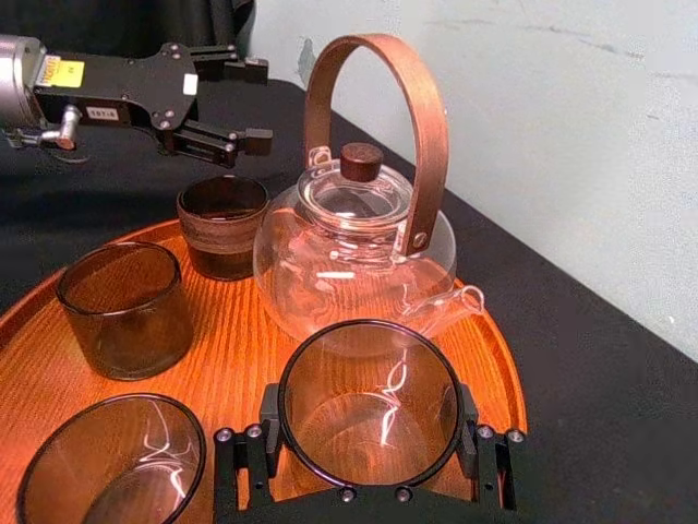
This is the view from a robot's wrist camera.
Along the optical axis, what's the offset from point x=26, y=381 to point x=574, y=217 in cm? Return JSON.
Answer:
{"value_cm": 12.1}
Depth estimate for point x=392, y=252, please. Answer in cm. Return JSON.
Answer:
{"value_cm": 25.4}
Depth of point x=372, y=382 from the viewer in cm? Return JSON.
Answer:
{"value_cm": 20.3}
If you measured from the camera, would point x=644, y=59 or point x=527, y=508 be closer? Return JSON.
Answer:
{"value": "point x=527, y=508"}
Is distance camera to point x=224, y=42 smaller than 60 cm? Return JSON.
Answer:
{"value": false}
Distance from point x=372, y=382 to point x=392, y=252 in cm? Return JSON.
Answer:
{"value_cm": 8.3}
